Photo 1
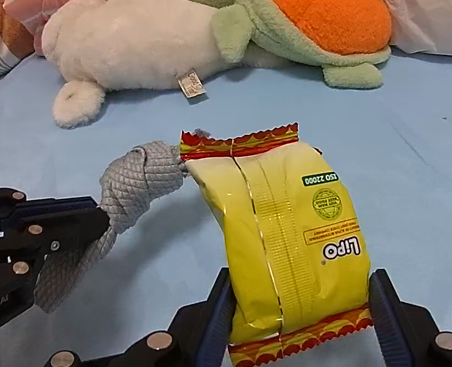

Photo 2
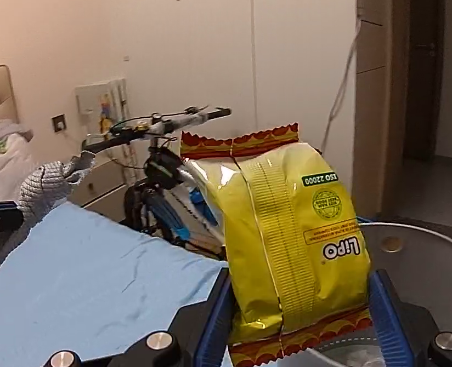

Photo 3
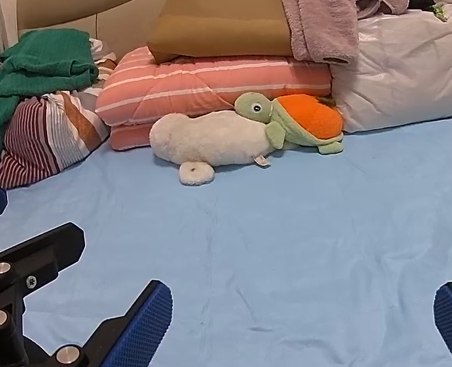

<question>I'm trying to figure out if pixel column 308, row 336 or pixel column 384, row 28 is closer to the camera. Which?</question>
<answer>pixel column 308, row 336</answer>
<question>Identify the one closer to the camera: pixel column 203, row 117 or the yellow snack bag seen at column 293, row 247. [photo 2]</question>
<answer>yellow snack bag seen at column 293, row 247</answer>
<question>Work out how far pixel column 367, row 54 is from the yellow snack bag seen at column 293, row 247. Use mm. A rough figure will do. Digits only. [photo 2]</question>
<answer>1221</answer>
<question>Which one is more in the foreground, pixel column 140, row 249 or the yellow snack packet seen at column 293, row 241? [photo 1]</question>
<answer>yellow snack packet seen at column 293, row 241</answer>
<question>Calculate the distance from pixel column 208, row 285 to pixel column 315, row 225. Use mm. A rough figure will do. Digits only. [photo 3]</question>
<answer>212</answer>
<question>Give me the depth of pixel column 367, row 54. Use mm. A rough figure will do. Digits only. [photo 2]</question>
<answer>1106</answer>
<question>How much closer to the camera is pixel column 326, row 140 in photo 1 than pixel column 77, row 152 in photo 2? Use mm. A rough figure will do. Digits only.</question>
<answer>1739</answer>
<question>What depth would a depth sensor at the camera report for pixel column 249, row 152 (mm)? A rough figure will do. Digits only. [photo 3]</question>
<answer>736</answer>
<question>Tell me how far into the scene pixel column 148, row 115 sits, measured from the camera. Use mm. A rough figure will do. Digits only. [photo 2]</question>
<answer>1717</answer>
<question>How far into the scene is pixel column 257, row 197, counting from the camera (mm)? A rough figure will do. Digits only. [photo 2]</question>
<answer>110</answer>
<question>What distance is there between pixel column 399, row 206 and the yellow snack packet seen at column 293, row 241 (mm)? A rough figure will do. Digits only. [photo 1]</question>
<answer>142</answer>
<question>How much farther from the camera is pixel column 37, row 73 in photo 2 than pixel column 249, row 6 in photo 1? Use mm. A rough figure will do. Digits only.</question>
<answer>1313</answer>
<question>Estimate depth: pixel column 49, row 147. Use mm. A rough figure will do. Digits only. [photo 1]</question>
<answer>346</answer>
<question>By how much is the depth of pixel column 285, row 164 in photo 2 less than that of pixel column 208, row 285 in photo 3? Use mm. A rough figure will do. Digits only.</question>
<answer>390</answer>
